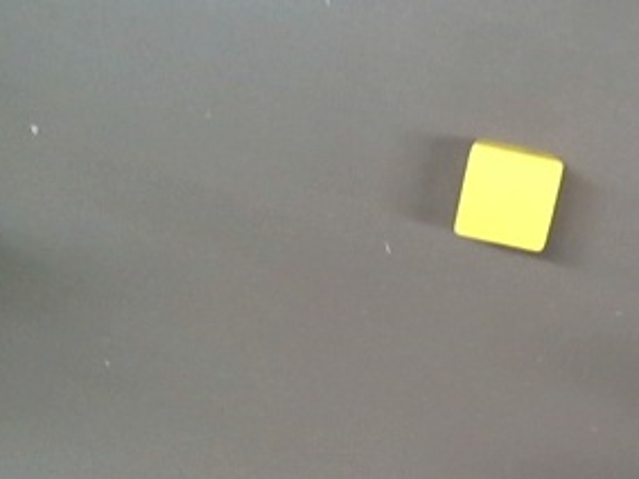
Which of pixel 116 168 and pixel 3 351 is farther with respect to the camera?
pixel 3 351

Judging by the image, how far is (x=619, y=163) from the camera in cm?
49.0

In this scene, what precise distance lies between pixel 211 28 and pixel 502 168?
0.624ft

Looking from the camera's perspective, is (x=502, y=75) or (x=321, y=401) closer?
(x=502, y=75)

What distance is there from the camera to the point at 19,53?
1.827 feet

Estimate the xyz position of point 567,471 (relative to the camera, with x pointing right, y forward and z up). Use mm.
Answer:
(156, 526, -146)

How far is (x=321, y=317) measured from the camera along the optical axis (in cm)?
54.4

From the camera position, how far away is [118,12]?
1.770 feet

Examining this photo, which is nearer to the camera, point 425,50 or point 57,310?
point 425,50

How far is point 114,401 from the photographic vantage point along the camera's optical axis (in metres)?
0.583

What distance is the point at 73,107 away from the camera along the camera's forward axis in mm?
555

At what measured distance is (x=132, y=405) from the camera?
58.1 centimetres

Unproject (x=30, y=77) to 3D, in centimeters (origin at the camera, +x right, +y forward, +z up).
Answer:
(-16.5, 55.8, 9.3)

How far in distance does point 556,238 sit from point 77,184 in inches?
11.39

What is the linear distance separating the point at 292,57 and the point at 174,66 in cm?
6.9

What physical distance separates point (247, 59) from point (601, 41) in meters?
0.203

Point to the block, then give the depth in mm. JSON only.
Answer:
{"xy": [511, 197], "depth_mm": 459}

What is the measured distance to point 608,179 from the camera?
49.3 centimetres
